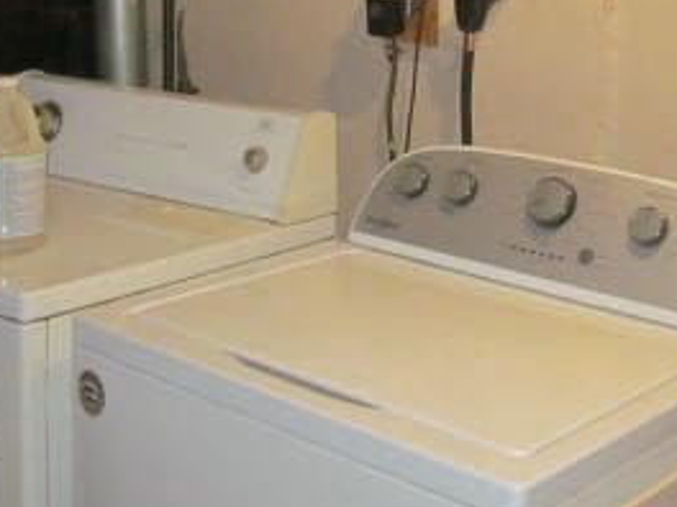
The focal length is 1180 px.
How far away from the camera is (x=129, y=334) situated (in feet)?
4.53

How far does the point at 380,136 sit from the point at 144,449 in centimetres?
92

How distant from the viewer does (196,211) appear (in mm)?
1844

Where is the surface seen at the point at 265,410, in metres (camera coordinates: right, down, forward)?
(-0.07, 0.16, 1.23)

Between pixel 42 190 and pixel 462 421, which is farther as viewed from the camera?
pixel 42 190

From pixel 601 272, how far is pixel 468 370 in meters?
0.31

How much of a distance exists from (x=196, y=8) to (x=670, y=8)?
1030 mm

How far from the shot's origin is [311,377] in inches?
49.4

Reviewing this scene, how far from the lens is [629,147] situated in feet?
6.01

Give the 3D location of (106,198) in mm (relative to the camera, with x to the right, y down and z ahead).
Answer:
(-375, -90, 1914)

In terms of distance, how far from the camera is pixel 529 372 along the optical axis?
1.30 m

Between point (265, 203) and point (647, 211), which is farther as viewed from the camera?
point (265, 203)

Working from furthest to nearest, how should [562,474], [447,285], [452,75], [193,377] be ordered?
[452,75], [447,285], [193,377], [562,474]

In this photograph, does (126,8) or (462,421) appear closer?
(462,421)

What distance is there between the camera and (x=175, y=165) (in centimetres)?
189

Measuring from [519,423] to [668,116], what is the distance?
2.57 ft

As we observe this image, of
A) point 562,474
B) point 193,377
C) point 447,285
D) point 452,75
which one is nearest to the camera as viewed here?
point 562,474

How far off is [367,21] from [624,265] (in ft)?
2.53

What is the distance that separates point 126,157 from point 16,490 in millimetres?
655

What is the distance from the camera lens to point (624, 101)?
1.82m

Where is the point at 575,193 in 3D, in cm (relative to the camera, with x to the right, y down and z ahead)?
(31, -8, 156)

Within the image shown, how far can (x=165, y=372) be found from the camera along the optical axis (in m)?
1.33

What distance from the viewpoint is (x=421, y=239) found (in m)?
1.69
